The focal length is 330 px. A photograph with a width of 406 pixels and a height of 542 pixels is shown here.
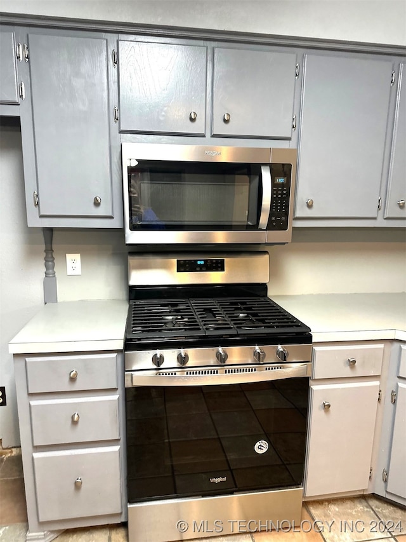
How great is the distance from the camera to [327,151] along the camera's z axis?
1624 millimetres

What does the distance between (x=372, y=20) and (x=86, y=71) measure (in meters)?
1.31

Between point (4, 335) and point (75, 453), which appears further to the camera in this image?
point (4, 335)

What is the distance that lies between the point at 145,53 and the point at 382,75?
1.13 metres

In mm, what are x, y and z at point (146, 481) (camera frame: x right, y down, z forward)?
(-235, 869, 1370)

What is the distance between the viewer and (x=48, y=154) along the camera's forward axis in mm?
1443

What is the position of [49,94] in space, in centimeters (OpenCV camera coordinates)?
(-65, -74, 140)

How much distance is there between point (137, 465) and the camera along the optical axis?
1349 millimetres

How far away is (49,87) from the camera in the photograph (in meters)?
1.39

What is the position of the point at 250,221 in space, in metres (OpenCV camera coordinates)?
(0.23, -0.24, 1.58)

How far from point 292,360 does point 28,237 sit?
1474mm

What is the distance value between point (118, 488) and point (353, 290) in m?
1.70

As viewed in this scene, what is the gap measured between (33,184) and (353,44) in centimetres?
161

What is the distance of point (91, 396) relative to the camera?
133cm

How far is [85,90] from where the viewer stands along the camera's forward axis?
1418 millimetres

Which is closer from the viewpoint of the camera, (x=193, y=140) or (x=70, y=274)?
(x=193, y=140)

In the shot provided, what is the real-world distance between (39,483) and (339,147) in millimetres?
2014

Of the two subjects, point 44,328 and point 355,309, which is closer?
point 44,328

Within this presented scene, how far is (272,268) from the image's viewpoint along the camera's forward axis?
6.58 ft

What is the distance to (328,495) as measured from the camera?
1611 millimetres

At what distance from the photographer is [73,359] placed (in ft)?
4.23
